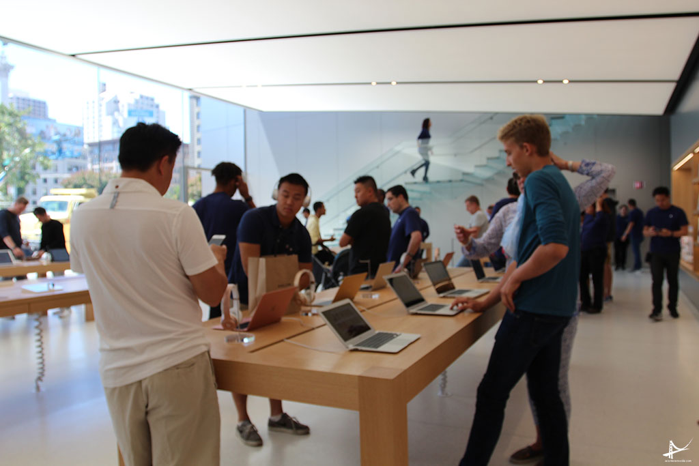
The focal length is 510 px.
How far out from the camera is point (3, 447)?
2.79 meters

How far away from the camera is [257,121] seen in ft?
45.1

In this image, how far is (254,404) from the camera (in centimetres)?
336

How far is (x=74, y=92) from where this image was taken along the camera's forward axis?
855cm

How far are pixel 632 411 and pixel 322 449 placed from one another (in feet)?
6.43

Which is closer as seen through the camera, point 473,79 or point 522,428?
point 522,428

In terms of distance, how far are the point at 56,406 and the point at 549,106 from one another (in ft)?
25.9

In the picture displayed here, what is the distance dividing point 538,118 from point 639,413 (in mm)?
2178

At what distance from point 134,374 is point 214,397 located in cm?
26

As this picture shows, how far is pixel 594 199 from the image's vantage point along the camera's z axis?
2.45 m

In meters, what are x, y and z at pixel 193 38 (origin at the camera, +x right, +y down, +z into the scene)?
(-1.59, -1.98, 5.19)

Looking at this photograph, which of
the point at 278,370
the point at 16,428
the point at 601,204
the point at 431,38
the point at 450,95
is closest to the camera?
the point at 278,370

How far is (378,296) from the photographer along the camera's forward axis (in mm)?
3182

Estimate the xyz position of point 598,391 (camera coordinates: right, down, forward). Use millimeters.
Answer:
(1733, 1105, 3543)

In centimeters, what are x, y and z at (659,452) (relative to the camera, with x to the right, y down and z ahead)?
(158, 112, 260)

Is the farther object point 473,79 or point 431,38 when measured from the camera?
point 473,79

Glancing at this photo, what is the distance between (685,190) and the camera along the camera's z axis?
7.96m

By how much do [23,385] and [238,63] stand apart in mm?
4062

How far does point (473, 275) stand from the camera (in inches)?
176

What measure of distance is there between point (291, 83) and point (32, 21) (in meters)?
3.38

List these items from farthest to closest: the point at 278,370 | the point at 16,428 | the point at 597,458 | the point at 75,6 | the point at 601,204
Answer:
the point at 601,204 > the point at 75,6 > the point at 16,428 > the point at 597,458 > the point at 278,370

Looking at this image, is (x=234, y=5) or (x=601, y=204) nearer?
(x=234, y=5)

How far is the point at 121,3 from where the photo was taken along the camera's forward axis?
4.21m
